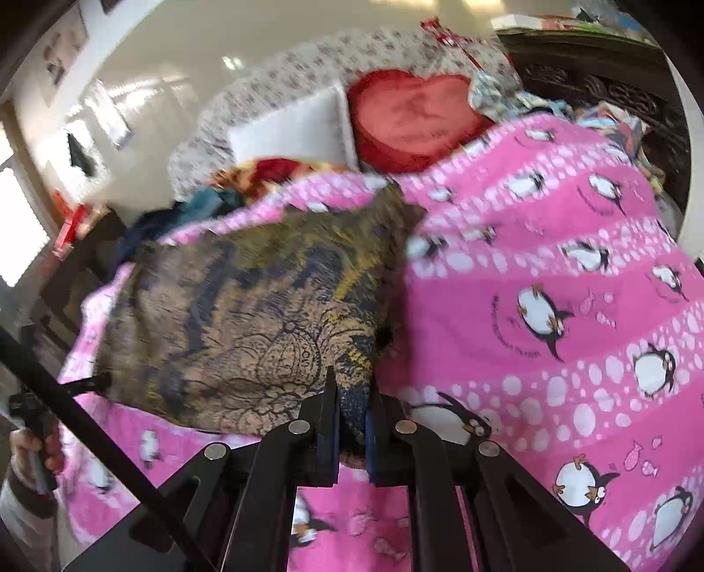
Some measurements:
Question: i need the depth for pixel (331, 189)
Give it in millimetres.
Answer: approx. 400 millimetres

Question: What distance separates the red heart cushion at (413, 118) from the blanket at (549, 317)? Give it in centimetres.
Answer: approx. 57.9 centimetres

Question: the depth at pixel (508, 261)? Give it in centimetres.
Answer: approx. 17.1 centimetres

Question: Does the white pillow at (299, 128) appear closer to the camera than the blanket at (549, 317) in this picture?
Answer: no

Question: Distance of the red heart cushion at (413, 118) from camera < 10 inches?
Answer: no

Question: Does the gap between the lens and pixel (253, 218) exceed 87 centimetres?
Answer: no

